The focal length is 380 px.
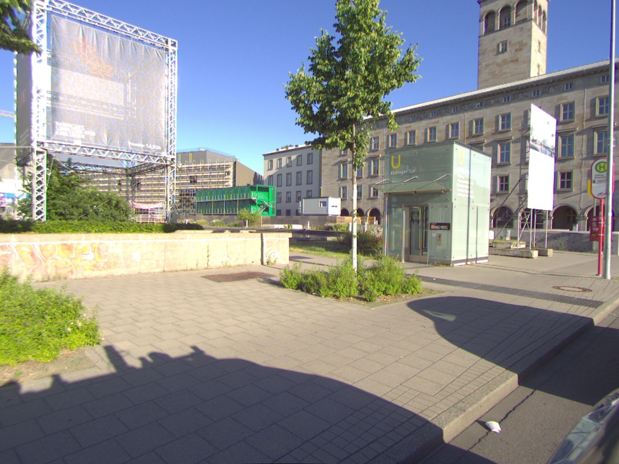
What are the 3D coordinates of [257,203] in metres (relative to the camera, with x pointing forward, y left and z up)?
(74.04, 10.14, 5.30)

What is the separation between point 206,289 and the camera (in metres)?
7.22

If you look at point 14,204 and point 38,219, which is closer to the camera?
point 38,219

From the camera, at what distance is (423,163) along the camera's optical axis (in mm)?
14324

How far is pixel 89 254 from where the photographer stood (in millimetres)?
8060

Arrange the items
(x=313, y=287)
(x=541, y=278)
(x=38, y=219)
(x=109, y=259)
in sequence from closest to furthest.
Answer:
(x=313, y=287) < (x=109, y=259) < (x=541, y=278) < (x=38, y=219)

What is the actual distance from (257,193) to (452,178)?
62.4 meters

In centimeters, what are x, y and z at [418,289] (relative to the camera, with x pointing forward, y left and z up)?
(817, -225, -115)

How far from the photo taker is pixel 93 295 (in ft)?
20.7

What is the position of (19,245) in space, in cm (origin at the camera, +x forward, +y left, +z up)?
(714, 563, -25)

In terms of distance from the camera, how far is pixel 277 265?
11267mm

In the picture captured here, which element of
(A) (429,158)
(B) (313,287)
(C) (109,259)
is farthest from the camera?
(A) (429,158)

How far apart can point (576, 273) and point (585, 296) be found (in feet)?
14.8

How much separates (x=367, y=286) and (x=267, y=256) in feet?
15.7

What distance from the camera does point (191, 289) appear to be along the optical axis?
282 inches

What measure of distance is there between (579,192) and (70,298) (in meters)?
56.7

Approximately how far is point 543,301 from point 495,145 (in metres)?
54.3

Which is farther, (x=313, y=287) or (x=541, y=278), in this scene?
(x=541, y=278)

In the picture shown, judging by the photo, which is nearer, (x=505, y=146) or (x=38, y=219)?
(x=38, y=219)

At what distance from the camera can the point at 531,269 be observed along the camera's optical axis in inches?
519

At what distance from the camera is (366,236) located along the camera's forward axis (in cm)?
1961

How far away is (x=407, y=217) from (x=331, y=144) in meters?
7.66

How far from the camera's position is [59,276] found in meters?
7.64
